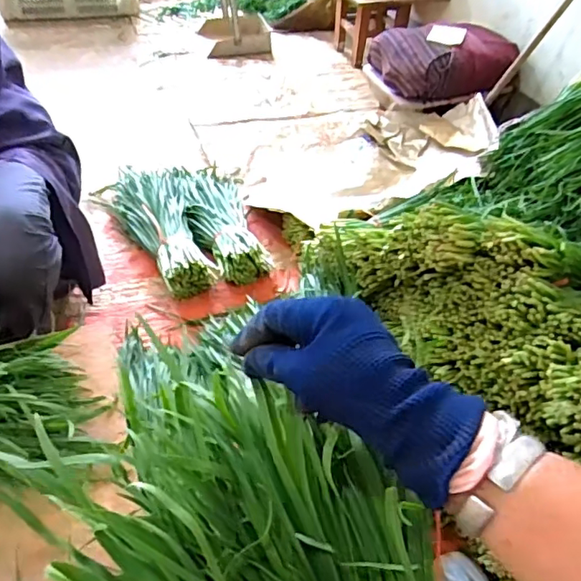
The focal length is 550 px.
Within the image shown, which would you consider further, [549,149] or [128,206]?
[128,206]

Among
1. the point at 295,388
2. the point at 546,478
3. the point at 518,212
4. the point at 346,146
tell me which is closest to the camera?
the point at 546,478

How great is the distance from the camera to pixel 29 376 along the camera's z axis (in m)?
0.64

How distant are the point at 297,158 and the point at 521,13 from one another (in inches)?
33.15

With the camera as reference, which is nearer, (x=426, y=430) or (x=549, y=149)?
(x=426, y=430)

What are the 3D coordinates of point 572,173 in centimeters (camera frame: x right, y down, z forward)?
(58.0, -24.2, 113.3)

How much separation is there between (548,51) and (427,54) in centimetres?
36.6

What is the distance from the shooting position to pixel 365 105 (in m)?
1.97

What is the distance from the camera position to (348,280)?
1.02m

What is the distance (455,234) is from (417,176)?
0.72 m

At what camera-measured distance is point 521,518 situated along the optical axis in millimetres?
265

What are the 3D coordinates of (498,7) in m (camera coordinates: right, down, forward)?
(0.685, -0.930, 1.808)

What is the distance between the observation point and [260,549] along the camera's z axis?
1.225 ft

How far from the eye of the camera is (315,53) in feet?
7.61

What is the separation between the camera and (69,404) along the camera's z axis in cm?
63.1

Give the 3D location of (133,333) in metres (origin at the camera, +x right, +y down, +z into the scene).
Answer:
(-0.299, 0.083, 1.050)

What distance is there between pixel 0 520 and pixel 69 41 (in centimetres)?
227.2

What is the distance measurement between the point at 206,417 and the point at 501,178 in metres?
1.09

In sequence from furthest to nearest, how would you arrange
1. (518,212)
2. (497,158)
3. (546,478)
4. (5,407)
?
(497,158), (518,212), (5,407), (546,478)

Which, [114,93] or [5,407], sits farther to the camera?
[114,93]

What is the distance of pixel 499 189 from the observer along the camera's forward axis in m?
1.26

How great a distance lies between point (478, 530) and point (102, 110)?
1.90m

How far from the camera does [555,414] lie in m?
0.68
